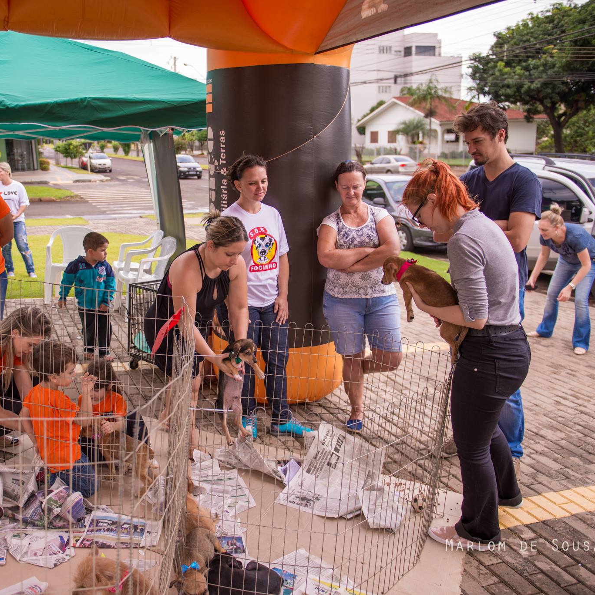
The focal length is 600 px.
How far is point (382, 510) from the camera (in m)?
3.09
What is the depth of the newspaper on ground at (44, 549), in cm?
283.6
